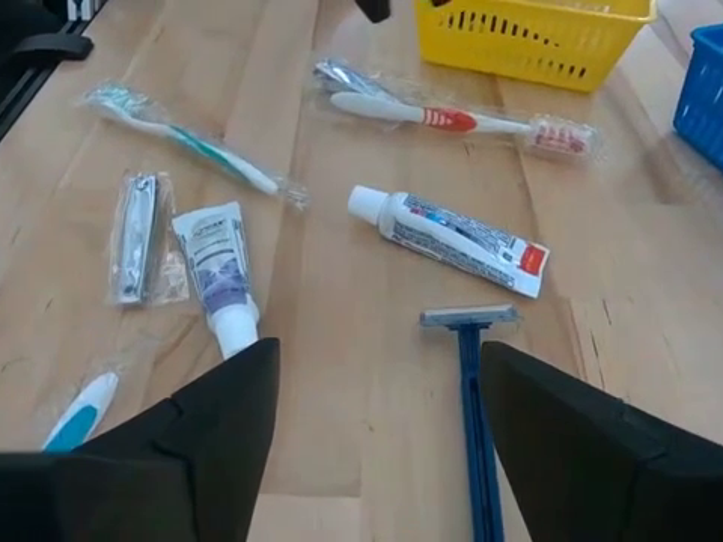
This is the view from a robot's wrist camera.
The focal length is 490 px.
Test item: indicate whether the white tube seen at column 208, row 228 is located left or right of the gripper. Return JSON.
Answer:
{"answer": "left"}
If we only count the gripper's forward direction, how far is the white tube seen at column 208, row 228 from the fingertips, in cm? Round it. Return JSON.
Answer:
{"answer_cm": 14}
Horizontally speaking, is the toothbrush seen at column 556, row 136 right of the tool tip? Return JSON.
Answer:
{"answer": true}
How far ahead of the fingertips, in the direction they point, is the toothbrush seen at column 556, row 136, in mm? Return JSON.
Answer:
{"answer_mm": 202}
